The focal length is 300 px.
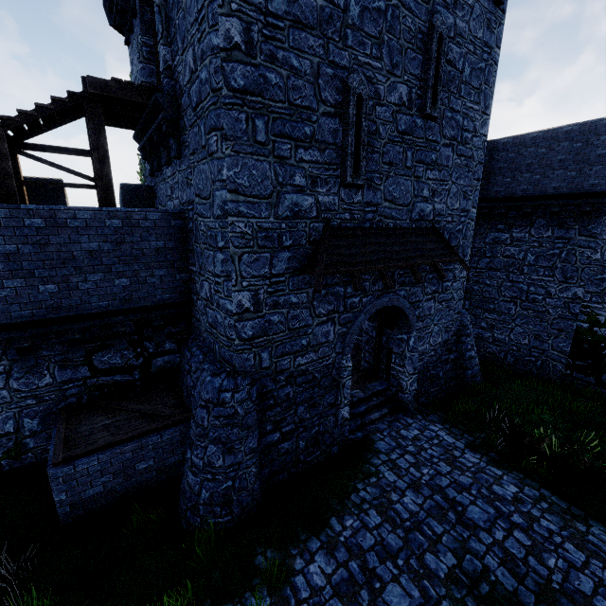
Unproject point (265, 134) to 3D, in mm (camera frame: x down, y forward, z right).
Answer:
(-3395, 6121, -756)

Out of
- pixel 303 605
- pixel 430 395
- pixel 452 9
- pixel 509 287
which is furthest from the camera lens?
pixel 509 287

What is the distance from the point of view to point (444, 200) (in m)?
9.97

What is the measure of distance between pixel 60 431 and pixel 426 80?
13.0m

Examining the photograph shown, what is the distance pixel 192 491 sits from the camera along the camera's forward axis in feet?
22.1

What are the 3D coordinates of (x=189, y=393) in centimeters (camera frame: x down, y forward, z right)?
(241, 807, -301)

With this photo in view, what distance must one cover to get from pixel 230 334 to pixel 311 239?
2945 mm

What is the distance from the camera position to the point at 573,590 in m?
5.50

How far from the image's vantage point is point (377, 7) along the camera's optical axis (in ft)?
22.8

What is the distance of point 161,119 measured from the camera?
7578 mm

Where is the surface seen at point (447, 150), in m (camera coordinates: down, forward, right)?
(-4.79, 9.49, 4.52)

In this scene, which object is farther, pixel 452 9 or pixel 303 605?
pixel 452 9

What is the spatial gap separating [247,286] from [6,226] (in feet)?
17.4

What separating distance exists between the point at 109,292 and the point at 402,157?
28.5ft

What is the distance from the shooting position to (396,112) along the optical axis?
7961 mm

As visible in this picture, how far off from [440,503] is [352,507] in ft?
7.03

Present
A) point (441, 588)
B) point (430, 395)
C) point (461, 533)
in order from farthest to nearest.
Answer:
point (430, 395) > point (461, 533) > point (441, 588)

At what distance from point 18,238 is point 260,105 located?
599 centimetres

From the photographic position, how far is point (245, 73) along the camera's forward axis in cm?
566

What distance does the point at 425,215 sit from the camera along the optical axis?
9.58 meters

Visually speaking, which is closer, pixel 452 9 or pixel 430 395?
pixel 452 9

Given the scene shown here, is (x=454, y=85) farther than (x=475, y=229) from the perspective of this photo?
No

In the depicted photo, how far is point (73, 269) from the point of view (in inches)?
288
